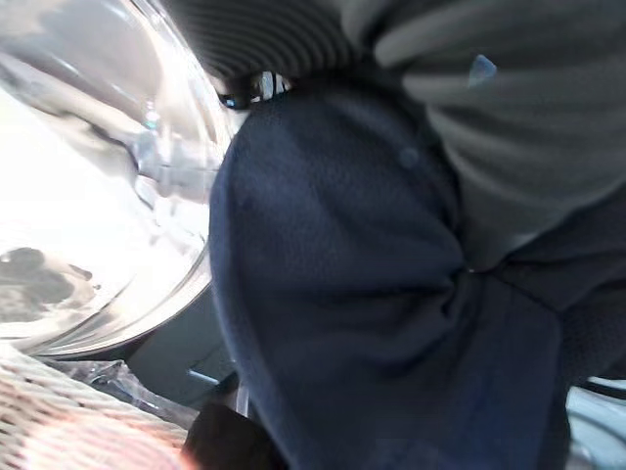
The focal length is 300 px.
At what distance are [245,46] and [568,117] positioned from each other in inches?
2.73

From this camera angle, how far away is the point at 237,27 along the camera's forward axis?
0.063 m

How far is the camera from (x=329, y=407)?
3.00 inches

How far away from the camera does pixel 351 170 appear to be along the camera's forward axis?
74 millimetres

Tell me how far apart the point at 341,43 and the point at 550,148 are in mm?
50

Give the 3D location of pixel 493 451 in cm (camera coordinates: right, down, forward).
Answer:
(4.6, 5.4, 8.3)

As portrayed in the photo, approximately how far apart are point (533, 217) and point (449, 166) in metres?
0.027

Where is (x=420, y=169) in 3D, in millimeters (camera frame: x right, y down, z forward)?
(24, -20, 75)

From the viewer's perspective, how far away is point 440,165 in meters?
0.076

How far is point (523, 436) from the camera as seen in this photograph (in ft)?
0.288

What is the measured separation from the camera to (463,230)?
88 millimetres

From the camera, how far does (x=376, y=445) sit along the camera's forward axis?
0.247 feet

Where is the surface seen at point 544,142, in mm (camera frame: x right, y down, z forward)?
(47, -23, 66)

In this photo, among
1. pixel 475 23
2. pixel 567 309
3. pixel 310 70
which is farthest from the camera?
pixel 567 309

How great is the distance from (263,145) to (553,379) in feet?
0.356

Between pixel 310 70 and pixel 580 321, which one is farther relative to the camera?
pixel 580 321

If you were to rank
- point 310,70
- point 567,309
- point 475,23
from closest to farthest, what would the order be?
1. point 475,23
2. point 310,70
3. point 567,309

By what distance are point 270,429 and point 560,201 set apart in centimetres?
9.1

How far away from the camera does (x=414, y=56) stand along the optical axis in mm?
59

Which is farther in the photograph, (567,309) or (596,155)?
(567,309)

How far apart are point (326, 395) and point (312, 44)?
3.16 inches

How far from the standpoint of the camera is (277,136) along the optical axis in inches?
2.98
